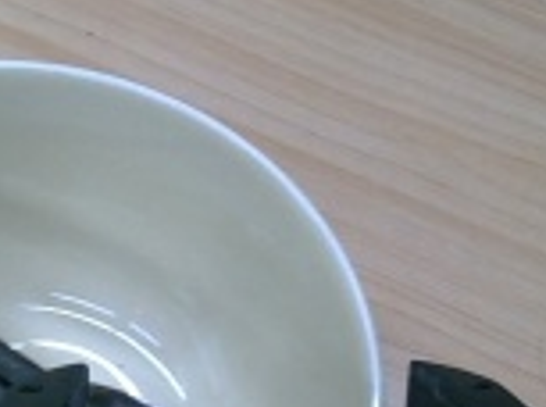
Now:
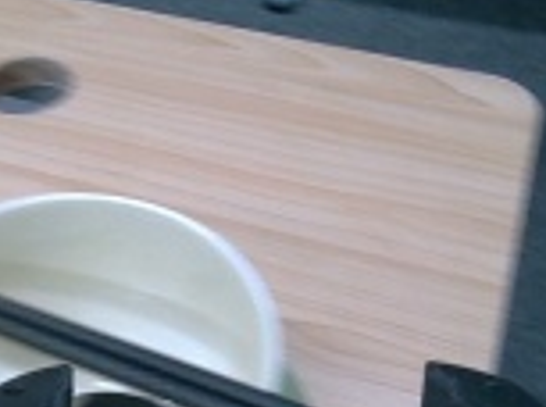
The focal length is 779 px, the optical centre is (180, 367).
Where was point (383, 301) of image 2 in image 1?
[439, 272]
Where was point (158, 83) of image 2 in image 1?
out of view
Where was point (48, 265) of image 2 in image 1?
out of view
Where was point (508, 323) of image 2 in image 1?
hidden
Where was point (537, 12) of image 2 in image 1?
out of view
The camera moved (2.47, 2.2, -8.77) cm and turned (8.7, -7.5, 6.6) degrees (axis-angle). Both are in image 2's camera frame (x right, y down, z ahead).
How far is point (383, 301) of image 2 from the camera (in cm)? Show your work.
Match in image 1: (439, 272)
Lens distortion: small
With the camera's turn undone = (439, 272) rotated by (-8.7, 7.5, -6.6) degrees = (548, 352)
Disparity in x = 548 - 383 = 165 px
Pixels from centre = 548 - 180 = 368 px
Depth = (focal length × move right - pixels from centre × move ahead) / disparity = (779 × 2.47 - 368 × (-8.77)) / 165 = (1924.13 - (-3227.36)) / 165 = 5151.49 / 165 = 31.2 cm
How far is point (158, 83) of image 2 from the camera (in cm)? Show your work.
Match in image 1: out of view, so can't triangulate
Estimated depth ≈ 39.9 cm
